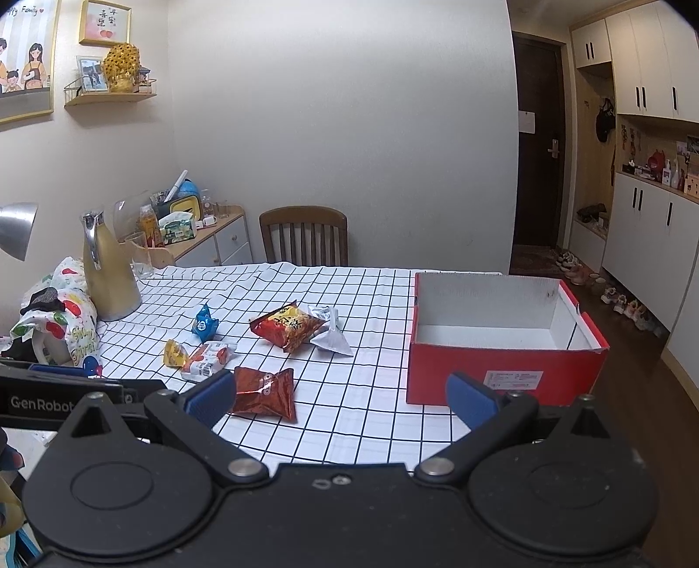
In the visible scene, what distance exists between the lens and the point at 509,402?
0.275 feet

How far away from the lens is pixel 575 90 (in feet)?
6.349

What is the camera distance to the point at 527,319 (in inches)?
21.76

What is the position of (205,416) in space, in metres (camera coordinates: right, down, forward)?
(-0.046, 0.040, 0.098)

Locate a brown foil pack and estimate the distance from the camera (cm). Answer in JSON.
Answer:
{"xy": [264, 391], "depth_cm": 42.9}

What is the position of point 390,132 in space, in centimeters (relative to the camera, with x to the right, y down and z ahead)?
(20.3, -71.4, 127.0)

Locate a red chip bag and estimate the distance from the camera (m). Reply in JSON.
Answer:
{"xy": [288, 326], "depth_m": 0.547}

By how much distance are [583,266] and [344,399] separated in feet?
9.441

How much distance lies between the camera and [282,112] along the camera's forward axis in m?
1.283

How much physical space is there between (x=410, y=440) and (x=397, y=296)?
0.388 m

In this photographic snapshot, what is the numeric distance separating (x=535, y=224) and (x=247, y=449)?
328.8 centimetres

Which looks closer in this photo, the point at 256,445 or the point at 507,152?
the point at 256,445

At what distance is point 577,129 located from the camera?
2.114 m

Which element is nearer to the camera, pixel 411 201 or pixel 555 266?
pixel 411 201

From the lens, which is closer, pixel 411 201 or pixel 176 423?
pixel 176 423

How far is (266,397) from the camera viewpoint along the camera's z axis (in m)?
0.425

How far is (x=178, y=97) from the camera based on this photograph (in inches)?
50.03

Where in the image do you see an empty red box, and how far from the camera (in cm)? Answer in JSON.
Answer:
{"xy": [503, 337], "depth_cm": 55.0}

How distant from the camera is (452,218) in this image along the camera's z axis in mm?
1410

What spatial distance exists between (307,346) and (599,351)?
47.6cm
